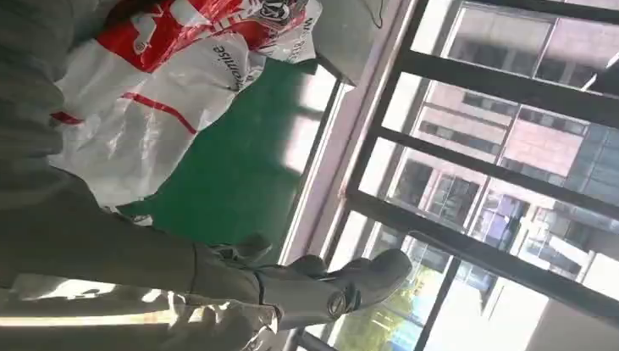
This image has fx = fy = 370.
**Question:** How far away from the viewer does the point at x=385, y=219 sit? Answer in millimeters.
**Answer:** 2885 millimeters

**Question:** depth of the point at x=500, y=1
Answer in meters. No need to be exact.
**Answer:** 2.80 meters

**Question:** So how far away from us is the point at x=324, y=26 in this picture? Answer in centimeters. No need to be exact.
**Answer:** 57 centimeters

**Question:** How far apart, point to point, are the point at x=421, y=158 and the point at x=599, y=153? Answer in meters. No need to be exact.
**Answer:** 1.17 meters

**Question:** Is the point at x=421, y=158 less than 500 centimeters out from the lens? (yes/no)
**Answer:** yes

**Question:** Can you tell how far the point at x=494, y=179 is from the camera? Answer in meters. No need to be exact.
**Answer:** 2.65 meters

